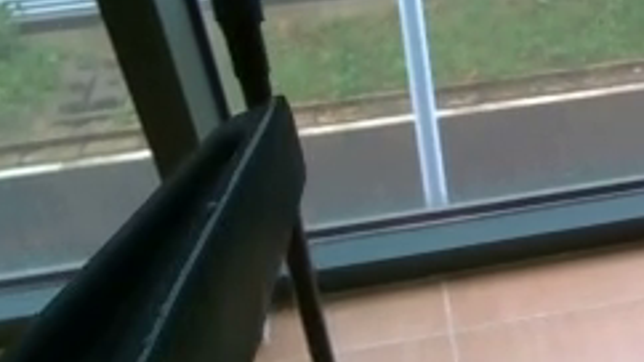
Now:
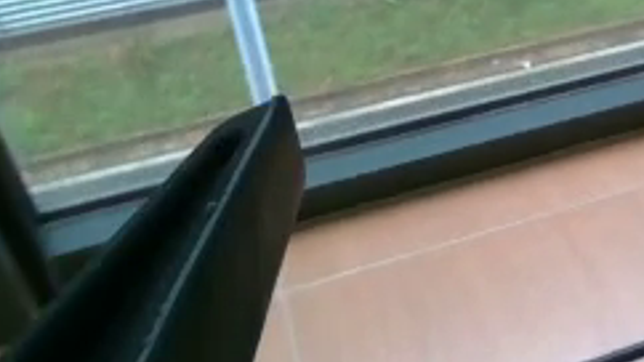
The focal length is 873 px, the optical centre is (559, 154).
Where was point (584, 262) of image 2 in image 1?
out of view
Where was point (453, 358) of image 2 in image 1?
out of view
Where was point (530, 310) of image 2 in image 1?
out of view
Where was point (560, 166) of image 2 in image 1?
out of view
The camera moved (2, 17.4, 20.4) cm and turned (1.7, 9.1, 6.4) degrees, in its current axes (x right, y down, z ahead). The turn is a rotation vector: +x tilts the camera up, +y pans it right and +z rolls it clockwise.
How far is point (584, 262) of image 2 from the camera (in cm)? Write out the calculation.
In image 1: out of view, so can't triangulate
Depth ≈ 118.5 cm
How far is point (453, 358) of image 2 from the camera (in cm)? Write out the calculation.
In image 1: out of view, so can't triangulate
Depth ≈ 104.5 cm
